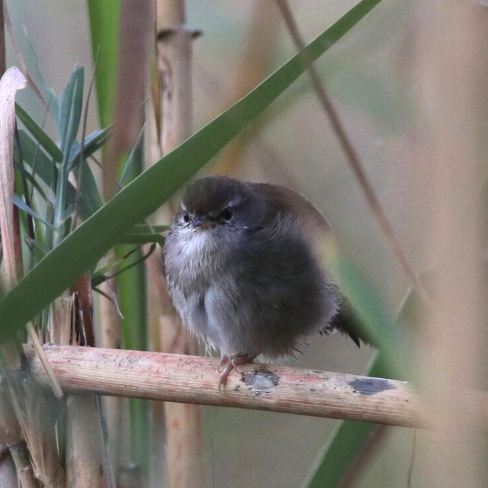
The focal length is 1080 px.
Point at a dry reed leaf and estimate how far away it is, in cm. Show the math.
Location: (7, 164)
Edges: (7, 70), (7, 289)
Apparent size = 289 - 70 = 219 px
Physical size ≈ 6.6 cm
Distance from the camera = focal length * physical size / apparent size = 1080 * 6.6 / 219 = 32.5 cm
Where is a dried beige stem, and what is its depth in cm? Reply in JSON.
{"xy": [86, 442], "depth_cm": 34.4}
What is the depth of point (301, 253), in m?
0.452
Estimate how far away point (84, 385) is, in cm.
34.4
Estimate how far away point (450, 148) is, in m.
0.207
